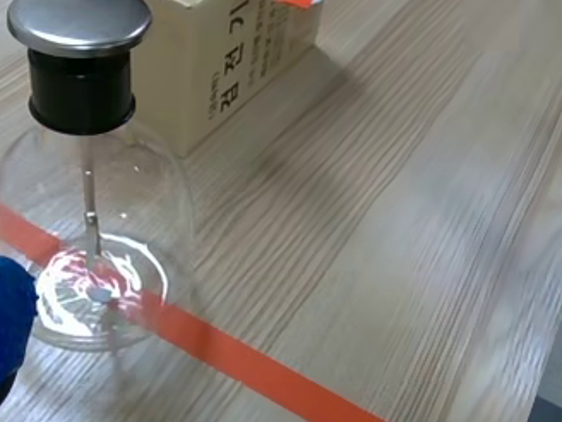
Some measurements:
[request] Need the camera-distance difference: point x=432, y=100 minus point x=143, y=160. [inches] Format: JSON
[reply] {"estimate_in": 8.7}
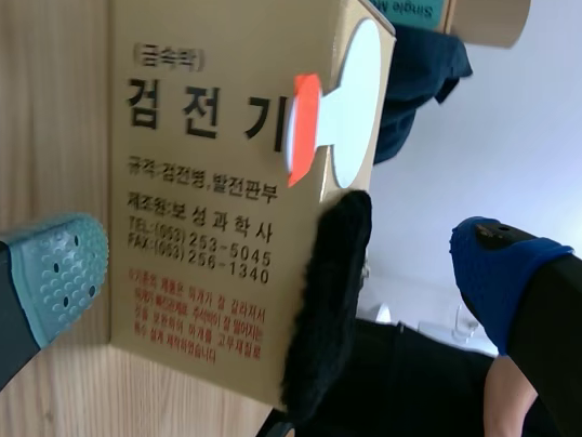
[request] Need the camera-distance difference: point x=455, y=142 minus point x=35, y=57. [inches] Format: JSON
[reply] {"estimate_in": 49.0}
